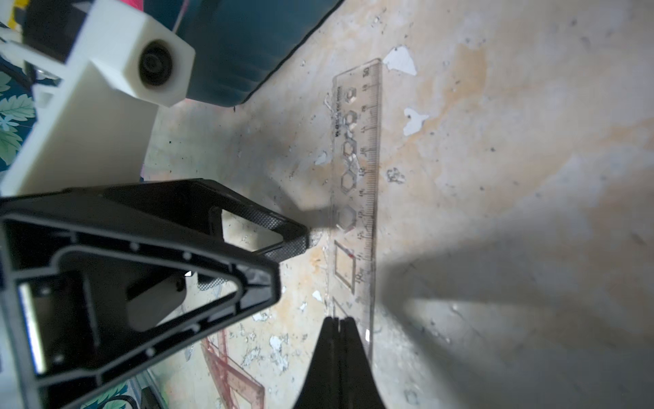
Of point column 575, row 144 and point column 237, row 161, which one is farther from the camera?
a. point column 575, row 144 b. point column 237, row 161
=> b
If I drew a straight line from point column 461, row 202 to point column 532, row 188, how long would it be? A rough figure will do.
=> 2 cm
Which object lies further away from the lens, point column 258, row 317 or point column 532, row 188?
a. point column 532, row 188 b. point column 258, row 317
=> b
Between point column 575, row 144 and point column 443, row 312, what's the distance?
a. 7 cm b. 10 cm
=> a
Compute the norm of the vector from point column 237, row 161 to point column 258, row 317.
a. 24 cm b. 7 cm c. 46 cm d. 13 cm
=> d
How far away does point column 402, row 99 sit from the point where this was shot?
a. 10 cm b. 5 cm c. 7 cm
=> a
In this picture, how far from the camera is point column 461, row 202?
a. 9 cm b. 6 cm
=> a
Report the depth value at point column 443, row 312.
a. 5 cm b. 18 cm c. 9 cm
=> c
